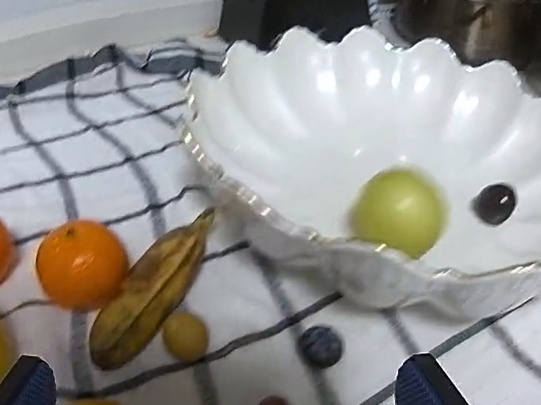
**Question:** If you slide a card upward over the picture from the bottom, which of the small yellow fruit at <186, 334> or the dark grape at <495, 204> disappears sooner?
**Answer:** the small yellow fruit

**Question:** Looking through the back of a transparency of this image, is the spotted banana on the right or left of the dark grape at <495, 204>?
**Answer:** right

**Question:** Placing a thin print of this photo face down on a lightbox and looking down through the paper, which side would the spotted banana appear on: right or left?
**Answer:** right

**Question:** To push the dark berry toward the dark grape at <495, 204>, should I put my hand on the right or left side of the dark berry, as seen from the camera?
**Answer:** left

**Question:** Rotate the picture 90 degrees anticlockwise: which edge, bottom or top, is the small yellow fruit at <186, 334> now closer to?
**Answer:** bottom

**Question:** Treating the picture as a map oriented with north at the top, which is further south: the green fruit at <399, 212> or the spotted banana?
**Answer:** the spotted banana

